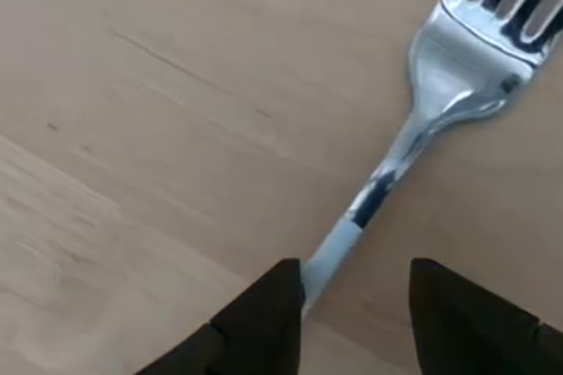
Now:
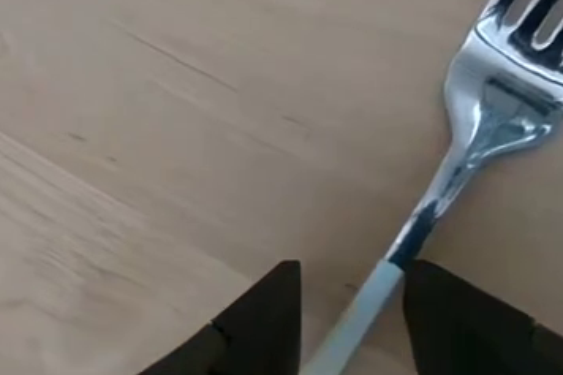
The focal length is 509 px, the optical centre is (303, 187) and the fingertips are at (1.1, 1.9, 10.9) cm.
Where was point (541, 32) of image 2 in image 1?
[502, 8]
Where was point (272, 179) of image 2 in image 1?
[240, 165]
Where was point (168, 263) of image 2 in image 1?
[141, 250]
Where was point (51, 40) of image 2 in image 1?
[28, 32]
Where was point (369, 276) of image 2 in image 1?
[317, 251]
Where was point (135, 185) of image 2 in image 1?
[109, 174]
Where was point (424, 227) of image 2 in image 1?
[381, 191]
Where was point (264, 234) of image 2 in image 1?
[230, 219]
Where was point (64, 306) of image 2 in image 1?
[39, 291]
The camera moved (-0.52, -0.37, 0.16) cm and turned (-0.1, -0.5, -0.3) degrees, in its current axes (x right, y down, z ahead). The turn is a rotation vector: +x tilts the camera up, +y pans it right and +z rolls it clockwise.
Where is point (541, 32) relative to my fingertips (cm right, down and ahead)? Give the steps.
Same point in image 1: (502, 8)
Lens distortion: small
Corrected for the turn = (502, 8) rotated by (0.1, 0.5, 0.3) degrees = (508, 7)
Parallax in x = 508 − 541 = -33 px
Pixels from centre = 508 − 303 = 205 px
Depth = (focal length × move right − pixels from centre × move ahead) / parallax = (509 × (-0.52) − 205 × 0.16) / (-33) = (-264.68 − 32.8) / (-33) = -297.48 / (-33) = 9.0 cm
Right of the camera = (x − centre x) × depth / focal length = (541 − 303) × 9.0 / 509 = 4.2 cm
Down from the camera = (y − centre y) × depth / focal length = (32 − 187) × 9.0 / 509 = -2.7 cm
From the fingertips = (right, down, depth) − fingertips = (4.2, -2.7, 9.0) − (1.1, 1.9, 10.9) = (3.1, -4.6, -1.9) cm
Would closing now pinch that exact spot? no
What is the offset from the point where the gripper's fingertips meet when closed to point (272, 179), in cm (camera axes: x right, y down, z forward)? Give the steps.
Same point in image 1: (240, 165)
Lens distortion: small
Corrected for the turn = (240, 165) rotated by (0.1, 0.5, 0.3) degrees = (245, 164)
Parallax in x = 245 − 272 = -27 px
Pixels from centre = 245 − 303 = -58 px
Depth = (focal length × move right − pixels from centre × move ahead) / parallax = (509 × (-0.52) − (-58) × 0.16) / (-27) = (-264.68 − (-9.28)) / (-27) = -255.4 / (-27) = 9.5 cm
Right of the camera = (x − centre x) × depth / focal length = (272 − 303) × 9.5 / 509 = -0.6 cm
Down from the camera = (y − centre y) × depth / focal length = (179 − 187) × 9.5 / 509 = -0.1 cm
From the fingertips = (right, down, depth) − fingertips = (-0.6, -0.1, 9.5) − (1.1, 1.9, 10.9) = (-1.7, -2.0, -1.4) cm
Would closing now pinch that exact spot? no
